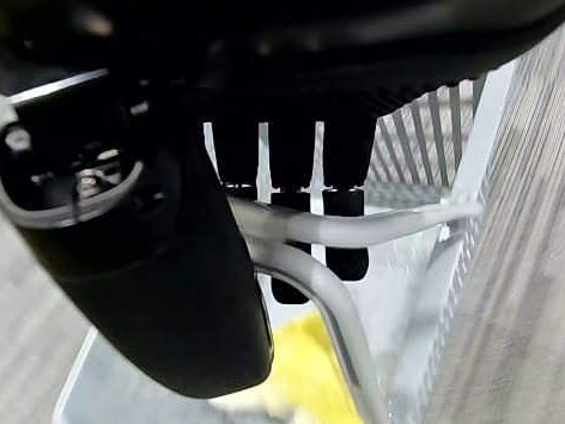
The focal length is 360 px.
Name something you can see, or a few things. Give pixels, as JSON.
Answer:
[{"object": "handle bar", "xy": [360, 230]}]

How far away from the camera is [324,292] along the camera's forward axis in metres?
0.109

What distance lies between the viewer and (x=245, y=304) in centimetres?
7.7

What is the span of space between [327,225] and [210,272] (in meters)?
0.045

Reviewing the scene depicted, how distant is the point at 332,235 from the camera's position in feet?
0.341

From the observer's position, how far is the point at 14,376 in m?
0.694

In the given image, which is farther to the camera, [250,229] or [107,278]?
[250,229]

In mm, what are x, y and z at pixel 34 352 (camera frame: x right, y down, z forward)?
(-518, 293, 712)

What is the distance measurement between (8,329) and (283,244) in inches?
36.23

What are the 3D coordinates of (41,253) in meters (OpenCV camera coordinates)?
(-0.040, 0.007, 0.058)

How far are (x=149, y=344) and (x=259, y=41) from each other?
6.1cm

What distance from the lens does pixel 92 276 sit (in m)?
0.059

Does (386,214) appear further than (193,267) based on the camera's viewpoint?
Yes

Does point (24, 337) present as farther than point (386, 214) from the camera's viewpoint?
Yes

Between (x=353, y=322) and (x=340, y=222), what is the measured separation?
38mm

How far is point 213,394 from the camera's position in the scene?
0.088 metres

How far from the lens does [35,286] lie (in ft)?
2.619

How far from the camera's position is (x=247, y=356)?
0.085 metres
